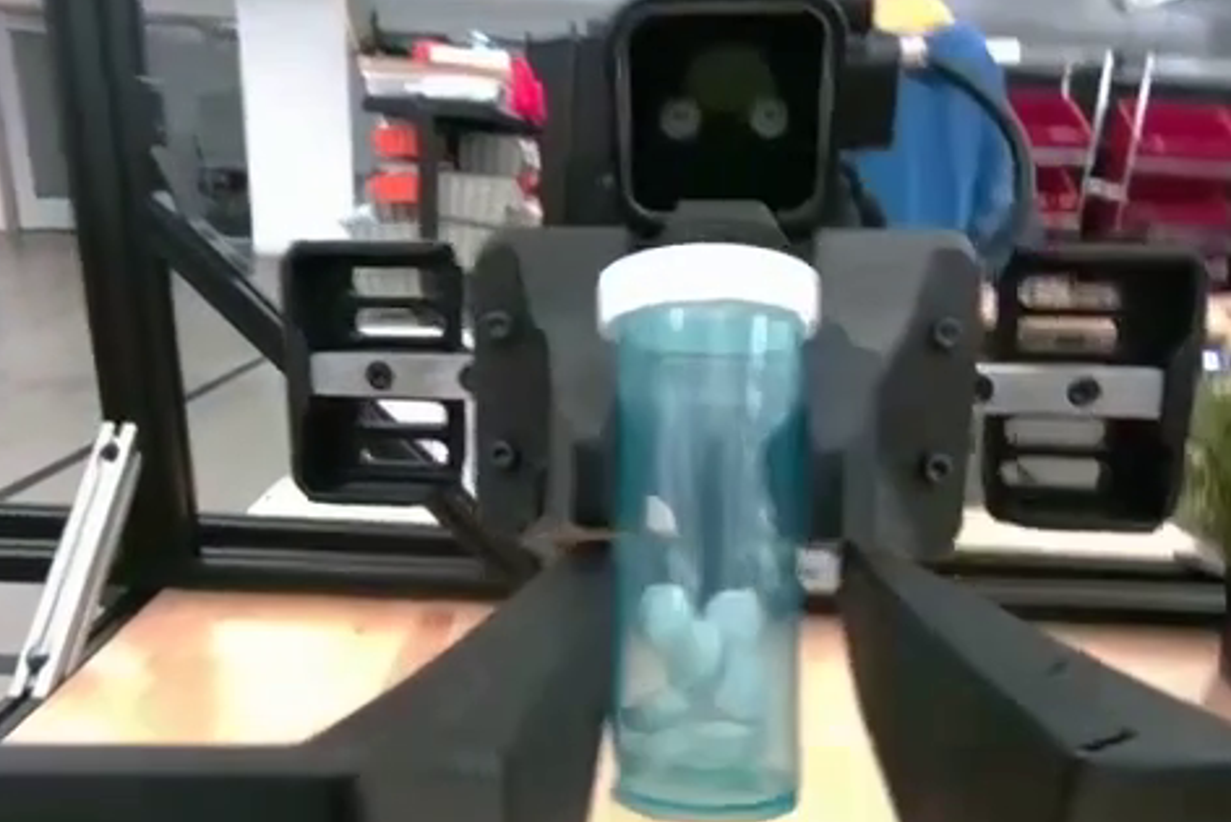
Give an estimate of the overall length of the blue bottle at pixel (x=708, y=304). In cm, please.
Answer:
6.4 cm
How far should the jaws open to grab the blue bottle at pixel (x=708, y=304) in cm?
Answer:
2.1 cm
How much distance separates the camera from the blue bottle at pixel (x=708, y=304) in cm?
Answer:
9.6 cm
